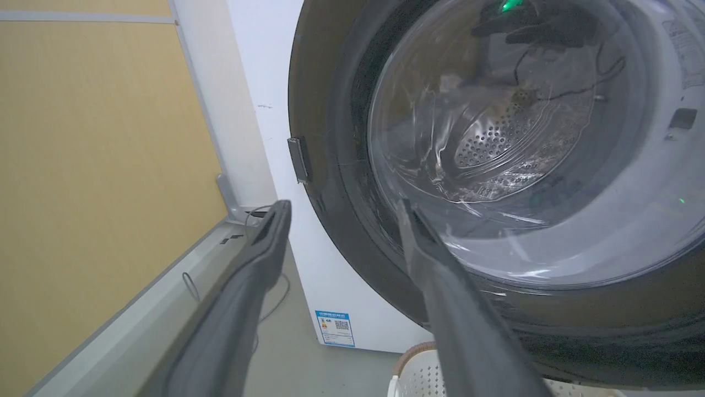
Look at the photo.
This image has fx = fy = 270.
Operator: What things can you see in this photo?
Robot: A white front-loading washing machine, a tan panel, a white basket with holes, some thin cables and two gripper fingers.
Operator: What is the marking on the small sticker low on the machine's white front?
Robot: A blue and white label with a QR code
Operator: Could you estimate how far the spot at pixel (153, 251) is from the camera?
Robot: about 78.4 centimetres
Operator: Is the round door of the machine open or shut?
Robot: It looks shut.
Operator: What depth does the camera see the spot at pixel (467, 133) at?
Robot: about 35.5 centimetres
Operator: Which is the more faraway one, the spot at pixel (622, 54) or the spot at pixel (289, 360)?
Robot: the spot at pixel (289, 360)
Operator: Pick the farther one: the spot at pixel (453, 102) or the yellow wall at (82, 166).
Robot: the yellow wall at (82, 166)
